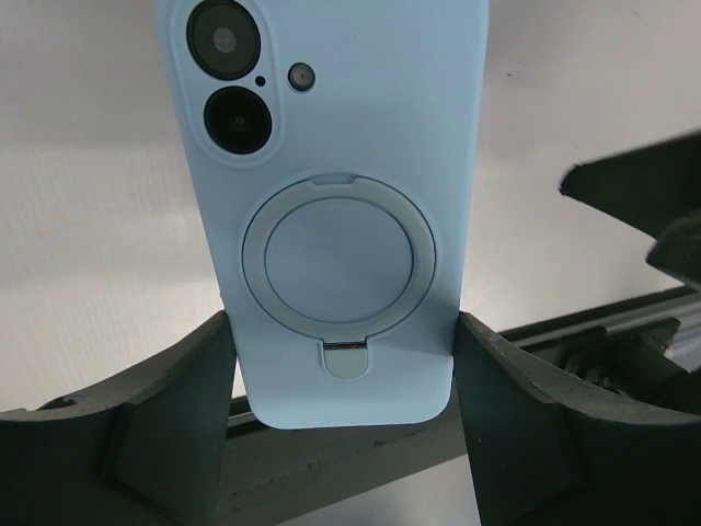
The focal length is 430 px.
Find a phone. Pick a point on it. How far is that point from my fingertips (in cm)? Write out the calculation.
Where the fingertips would meet: pixel (348, 319), depth ≈ 14.9 cm
Phone: pixel (326, 112), depth ≈ 10.1 cm
Forward = object depth - fingertip depth = 10.1 - 14.9 = -4.8 cm
Right of the fingertips ≈ -0.5 cm
Down from the fingertips ≈ -5.4 cm
Straight-line distance = √(forward² + right² + down²) = √((-4.8)² + (-0.5)² + (-5.4)²) = 7.2 cm
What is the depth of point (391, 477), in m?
0.432
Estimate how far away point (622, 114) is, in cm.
32.3
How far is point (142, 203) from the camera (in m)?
0.212
